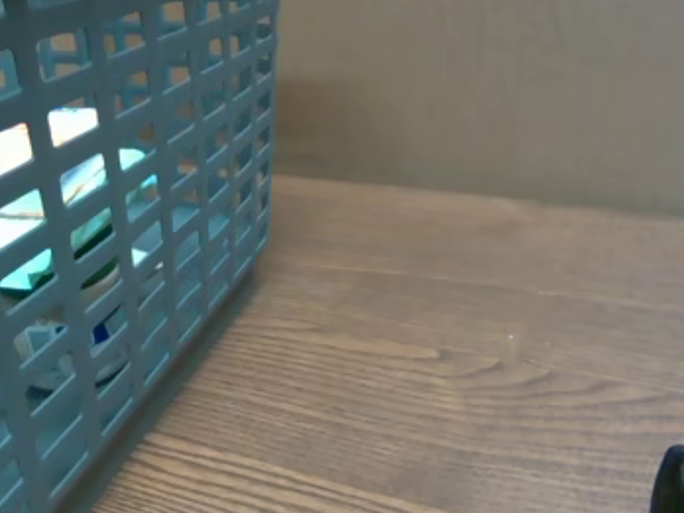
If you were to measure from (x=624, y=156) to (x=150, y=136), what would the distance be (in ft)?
1.445

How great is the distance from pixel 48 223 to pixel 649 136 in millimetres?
513

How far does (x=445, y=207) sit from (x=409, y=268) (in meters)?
0.119

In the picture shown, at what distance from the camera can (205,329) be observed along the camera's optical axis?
16.82 inches

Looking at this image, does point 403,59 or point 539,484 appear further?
point 403,59

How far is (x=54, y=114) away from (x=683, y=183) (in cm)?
52.7

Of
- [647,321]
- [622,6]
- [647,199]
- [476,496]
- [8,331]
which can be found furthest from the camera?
[647,199]

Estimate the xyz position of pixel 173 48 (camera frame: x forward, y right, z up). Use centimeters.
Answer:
(27.8, -7.5, 9.2)

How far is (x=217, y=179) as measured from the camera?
1.225 feet

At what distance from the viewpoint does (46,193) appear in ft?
0.712

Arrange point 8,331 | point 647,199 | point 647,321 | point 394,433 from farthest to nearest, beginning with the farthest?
point 647,199, point 647,321, point 394,433, point 8,331

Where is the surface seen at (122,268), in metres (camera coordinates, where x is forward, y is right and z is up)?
(0.280, -0.098, -0.005)

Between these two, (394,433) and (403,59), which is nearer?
(394,433)

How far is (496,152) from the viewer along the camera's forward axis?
0.615 metres

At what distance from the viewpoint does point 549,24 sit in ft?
1.805

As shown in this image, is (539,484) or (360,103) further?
(360,103)

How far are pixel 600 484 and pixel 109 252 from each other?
9.98 inches

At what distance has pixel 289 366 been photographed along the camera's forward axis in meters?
0.394

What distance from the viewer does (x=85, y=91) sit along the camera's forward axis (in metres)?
0.224

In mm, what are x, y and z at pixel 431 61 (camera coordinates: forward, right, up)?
(597, 82, 181)

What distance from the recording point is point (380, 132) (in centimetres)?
64.4

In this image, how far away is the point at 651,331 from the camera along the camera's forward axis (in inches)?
16.73

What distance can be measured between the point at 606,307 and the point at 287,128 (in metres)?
0.372
